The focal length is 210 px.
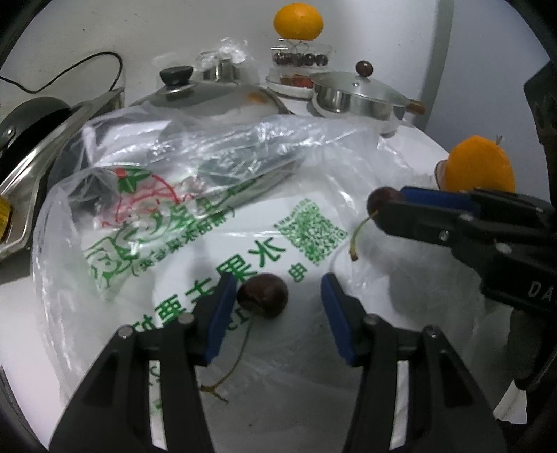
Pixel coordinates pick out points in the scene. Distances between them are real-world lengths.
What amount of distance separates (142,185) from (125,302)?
83 millimetres

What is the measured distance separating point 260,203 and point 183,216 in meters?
0.064

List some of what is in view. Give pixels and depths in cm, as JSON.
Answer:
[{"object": "bag", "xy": [209, 227], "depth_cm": 16.1}]

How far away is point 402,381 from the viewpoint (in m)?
0.088

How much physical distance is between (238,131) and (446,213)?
12.8 centimetres

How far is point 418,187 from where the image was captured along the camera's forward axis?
114 millimetres

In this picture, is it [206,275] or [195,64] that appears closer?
[206,275]

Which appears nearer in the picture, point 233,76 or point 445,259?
point 445,259

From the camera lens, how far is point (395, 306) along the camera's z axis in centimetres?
12.3

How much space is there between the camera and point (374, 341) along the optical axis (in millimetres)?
61

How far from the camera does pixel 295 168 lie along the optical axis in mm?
188

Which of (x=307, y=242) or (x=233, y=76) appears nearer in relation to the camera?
(x=307, y=242)

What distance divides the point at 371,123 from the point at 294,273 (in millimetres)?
243

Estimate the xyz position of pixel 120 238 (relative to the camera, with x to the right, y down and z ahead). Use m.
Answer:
(-0.113, 0.009, 0.123)

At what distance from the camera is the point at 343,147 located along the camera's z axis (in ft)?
0.460

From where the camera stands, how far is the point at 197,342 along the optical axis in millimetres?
66

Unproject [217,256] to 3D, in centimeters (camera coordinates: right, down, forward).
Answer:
(-4.2, 2.2, 14.5)

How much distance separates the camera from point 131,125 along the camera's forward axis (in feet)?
0.384
